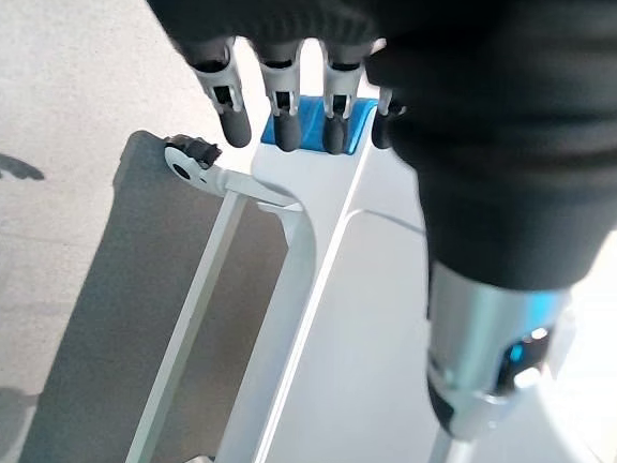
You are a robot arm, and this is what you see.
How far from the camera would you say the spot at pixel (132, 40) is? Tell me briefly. About 0.595 m.
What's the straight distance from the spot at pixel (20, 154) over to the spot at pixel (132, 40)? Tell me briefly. Close to 0.255 m.
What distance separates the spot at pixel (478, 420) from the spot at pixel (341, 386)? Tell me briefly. Looks like 0.155 m.
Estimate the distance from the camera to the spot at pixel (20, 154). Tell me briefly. The camera is 0.506 m from the spot at pixel (20, 154).
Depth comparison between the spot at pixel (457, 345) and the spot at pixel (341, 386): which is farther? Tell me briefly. That would be the spot at pixel (341, 386).
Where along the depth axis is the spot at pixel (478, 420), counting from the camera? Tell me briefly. The camera is 0.083 m from the spot at pixel (478, 420).
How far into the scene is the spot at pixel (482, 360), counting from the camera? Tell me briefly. The depth is 0.073 m.
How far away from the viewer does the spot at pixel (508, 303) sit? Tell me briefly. Estimated at 0.064 m.
